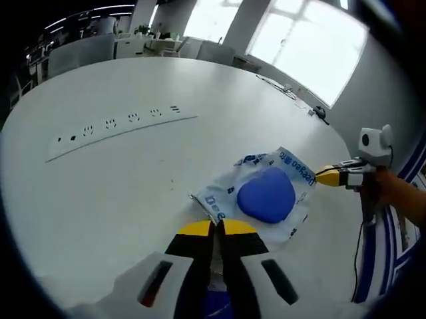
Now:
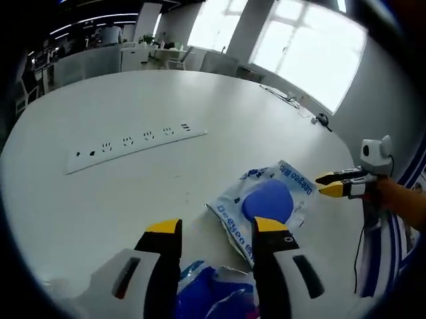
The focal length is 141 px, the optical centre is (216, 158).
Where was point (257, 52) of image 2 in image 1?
[255, 43]
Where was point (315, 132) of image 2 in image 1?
[312, 124]
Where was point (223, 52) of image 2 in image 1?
[220, 43]
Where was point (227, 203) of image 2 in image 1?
[218, 193]
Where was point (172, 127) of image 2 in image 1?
[160, 109]
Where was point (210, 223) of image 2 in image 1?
[199, 217]
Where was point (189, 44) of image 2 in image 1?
[185, 34]
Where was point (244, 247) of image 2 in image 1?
hidden
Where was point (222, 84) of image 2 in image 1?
[218, 73]
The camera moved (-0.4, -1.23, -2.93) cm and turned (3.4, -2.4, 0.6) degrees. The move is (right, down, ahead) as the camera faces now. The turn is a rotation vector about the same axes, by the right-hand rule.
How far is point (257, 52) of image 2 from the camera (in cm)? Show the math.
Match in image 1: (255, 43)
Lens distortion: too large to triangulate
Depth by eye ~ 195.9 cm
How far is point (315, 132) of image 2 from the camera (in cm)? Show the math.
Match in image 1: (312, 124)
Lens distortion: too large to triangulate
Depth by eye ~ 68.8 cm
